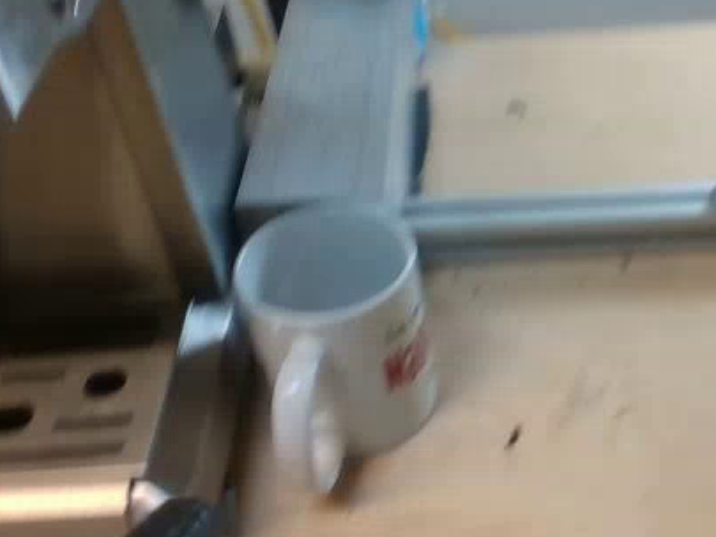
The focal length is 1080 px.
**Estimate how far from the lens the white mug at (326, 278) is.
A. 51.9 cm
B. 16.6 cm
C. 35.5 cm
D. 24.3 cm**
A

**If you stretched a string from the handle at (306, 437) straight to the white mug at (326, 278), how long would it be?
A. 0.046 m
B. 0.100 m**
B

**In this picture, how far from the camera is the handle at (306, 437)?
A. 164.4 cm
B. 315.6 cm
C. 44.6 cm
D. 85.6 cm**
C

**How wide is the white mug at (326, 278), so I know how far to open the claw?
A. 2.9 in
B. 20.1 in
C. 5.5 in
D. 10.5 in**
A

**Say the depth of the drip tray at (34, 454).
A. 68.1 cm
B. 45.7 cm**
B

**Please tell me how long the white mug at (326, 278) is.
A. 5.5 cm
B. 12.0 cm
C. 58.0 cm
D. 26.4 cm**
B

